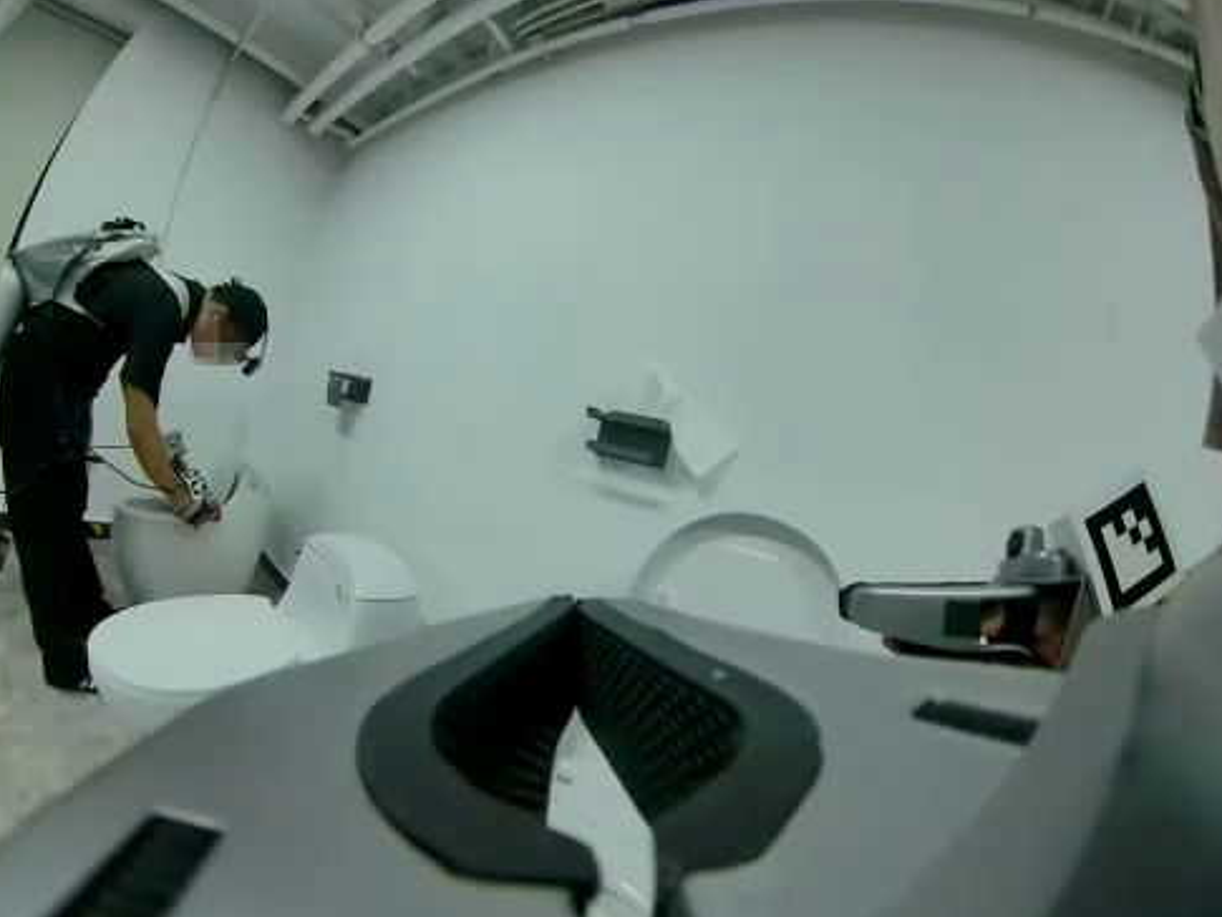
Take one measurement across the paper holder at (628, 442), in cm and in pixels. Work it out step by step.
Actual size ≈ 17.7 cm
Edges: (598, 430), (672, 447)
Size in the image = √((672 − 598)² + (447 − 430)²) = 76 px
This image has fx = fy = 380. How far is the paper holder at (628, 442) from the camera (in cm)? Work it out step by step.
Depth = focal length × actual size / size in the image = 380 × 17.7 / 76 = 88.5 cm
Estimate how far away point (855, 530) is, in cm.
61.0
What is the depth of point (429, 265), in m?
1.40
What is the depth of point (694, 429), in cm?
79.1
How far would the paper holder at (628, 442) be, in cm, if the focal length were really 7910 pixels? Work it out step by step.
Depth = focal length × actual size / size in the image = 7910 × 17.7 / 76 = 1842.2 cm
